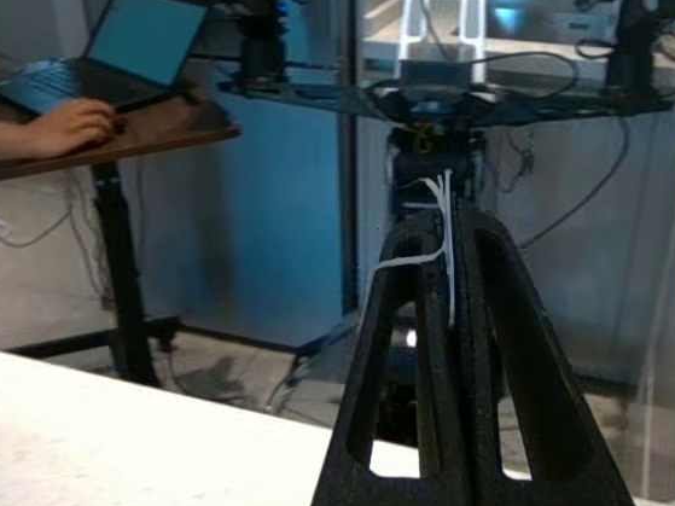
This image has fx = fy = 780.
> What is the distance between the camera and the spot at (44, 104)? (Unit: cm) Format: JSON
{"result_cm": 143.2}
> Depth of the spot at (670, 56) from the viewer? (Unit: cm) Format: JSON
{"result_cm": 143.4}
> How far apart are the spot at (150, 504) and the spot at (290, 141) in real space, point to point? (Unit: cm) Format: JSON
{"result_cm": 125.6}
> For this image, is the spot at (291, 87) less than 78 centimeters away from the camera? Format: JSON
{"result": false}
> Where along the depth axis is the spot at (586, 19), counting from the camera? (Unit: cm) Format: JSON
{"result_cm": 174.9}
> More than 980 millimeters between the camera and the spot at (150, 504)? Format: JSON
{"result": false}
